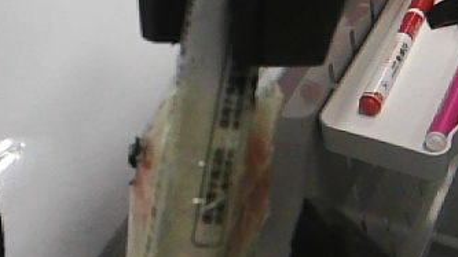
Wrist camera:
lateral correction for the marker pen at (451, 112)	right
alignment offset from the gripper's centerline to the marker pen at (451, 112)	205 mm to the right / 124 mm down
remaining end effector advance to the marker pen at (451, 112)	307 mm
